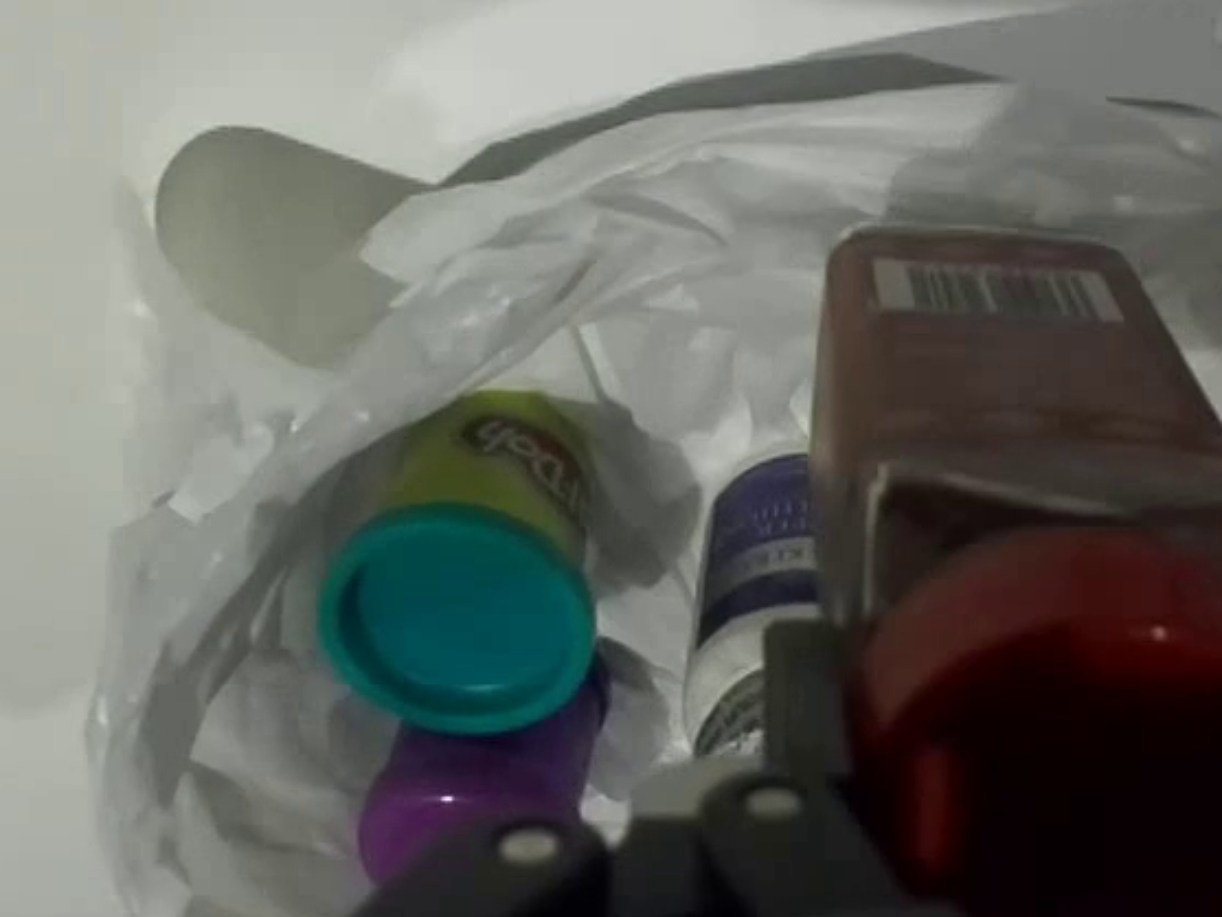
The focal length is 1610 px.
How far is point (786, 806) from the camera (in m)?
0.125
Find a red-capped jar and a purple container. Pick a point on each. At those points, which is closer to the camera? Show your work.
Red-capped jar: at (1043, 527), depth ≈ 16.1 cm
Purple container: at (496, 779), depth ≈ 32.0 cm
Depths: 16.1 < 32.0
Answer: red-capped jar
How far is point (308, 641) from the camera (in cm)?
34.0
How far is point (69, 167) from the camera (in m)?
0.304
